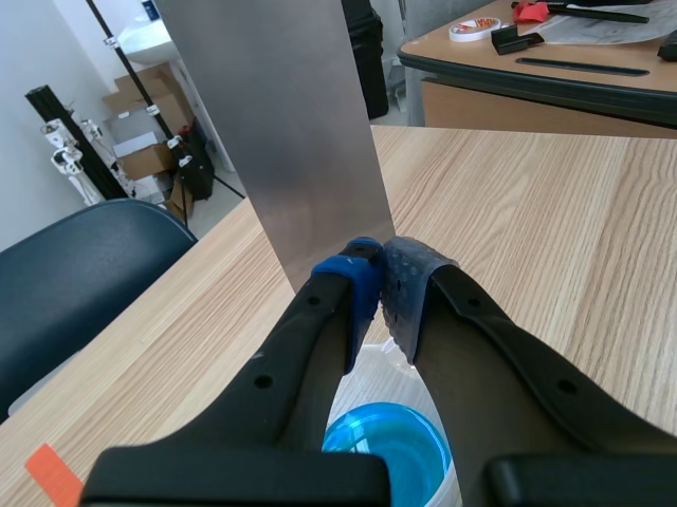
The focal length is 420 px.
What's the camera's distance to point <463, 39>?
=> ~72.6 cm
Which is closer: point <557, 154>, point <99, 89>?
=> point <557, 154>
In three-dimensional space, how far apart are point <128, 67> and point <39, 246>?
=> ~138.7 cm
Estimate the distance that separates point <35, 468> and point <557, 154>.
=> ~56.3 cm
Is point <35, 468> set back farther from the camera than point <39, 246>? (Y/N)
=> N
